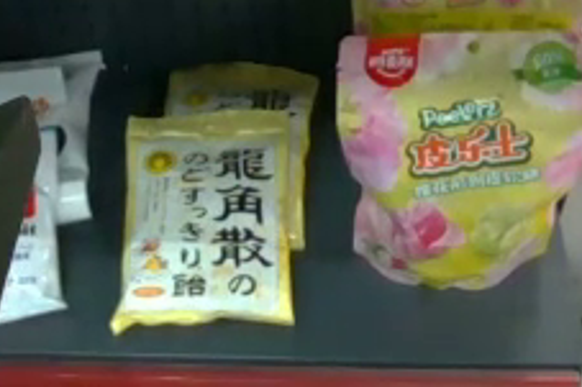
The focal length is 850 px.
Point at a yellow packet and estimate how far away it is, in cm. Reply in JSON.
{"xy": [206, 160], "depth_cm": 66.5}
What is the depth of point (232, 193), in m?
0.651
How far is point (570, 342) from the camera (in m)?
0.597
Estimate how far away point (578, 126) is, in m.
0.530
